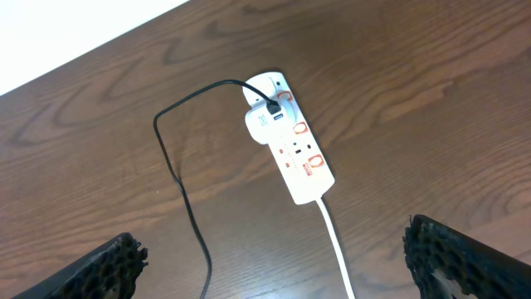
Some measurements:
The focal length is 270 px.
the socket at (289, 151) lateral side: right
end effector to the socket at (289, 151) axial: 28.5 cm
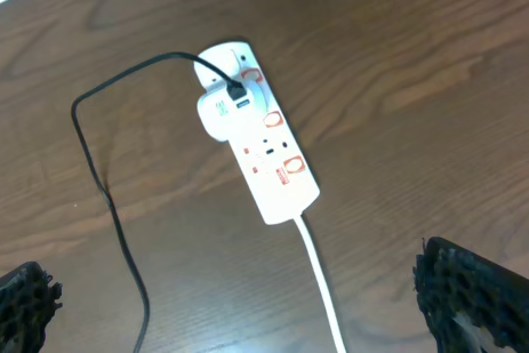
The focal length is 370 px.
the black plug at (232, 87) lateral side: right
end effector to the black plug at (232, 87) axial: 28.9 cm
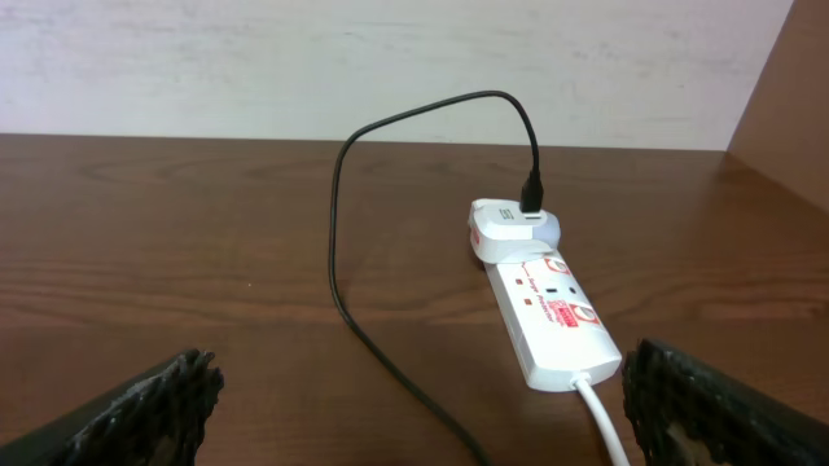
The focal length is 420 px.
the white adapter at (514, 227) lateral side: right
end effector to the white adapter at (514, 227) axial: 23.9 cm
